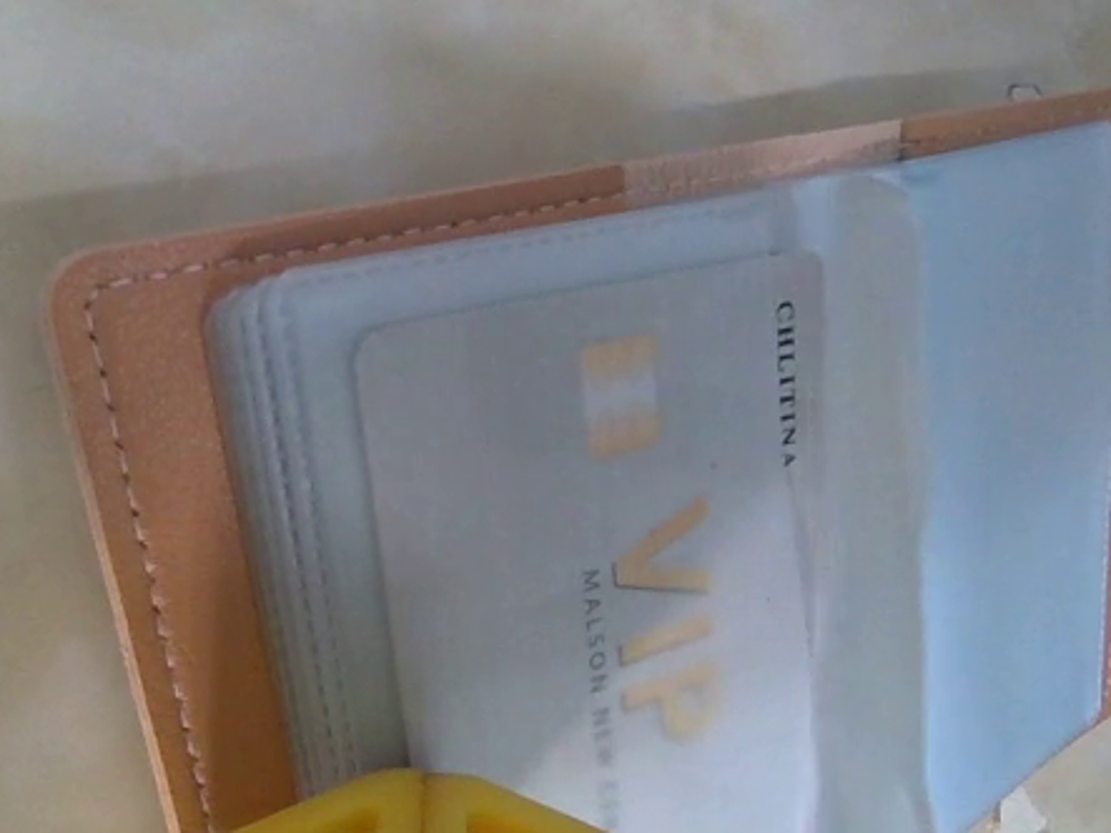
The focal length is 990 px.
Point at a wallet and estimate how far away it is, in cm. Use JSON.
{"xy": [425, 455], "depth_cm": 8.8}
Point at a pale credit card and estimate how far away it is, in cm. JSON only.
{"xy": [588, 455], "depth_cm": 9.5}
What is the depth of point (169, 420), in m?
0.084
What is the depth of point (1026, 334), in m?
0.131
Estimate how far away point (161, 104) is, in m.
0.088
